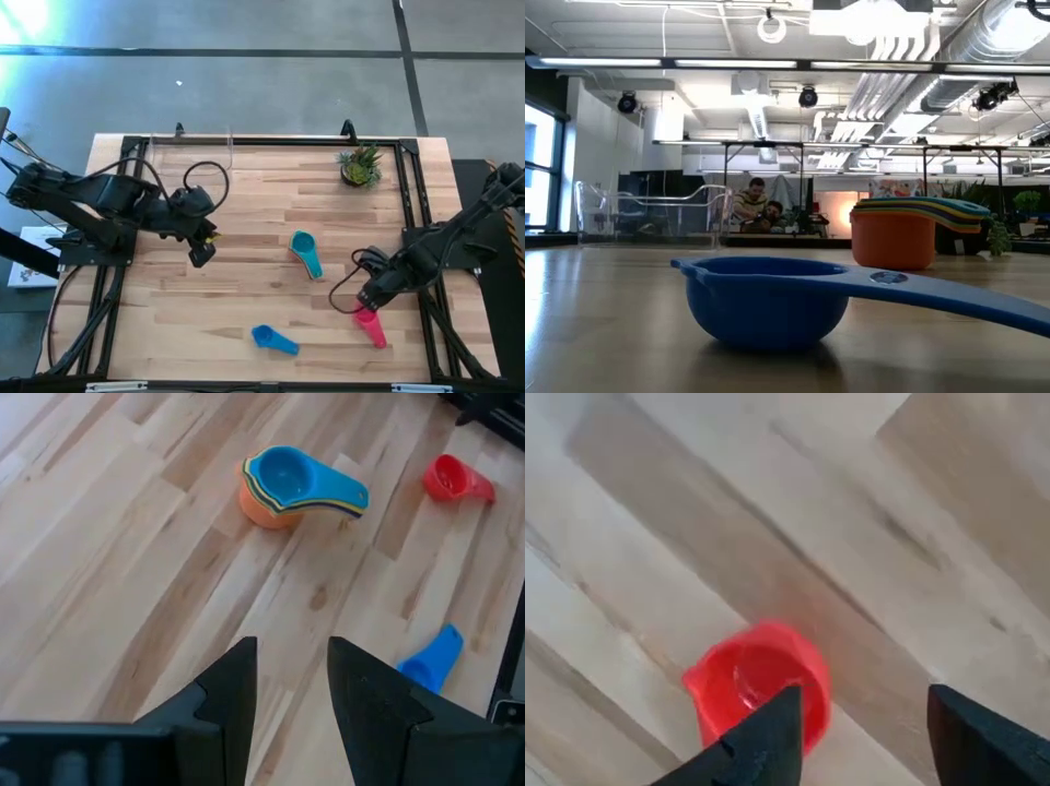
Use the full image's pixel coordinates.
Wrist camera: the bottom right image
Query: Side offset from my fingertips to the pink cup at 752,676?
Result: left: 47mm
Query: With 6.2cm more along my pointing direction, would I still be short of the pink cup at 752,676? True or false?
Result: true
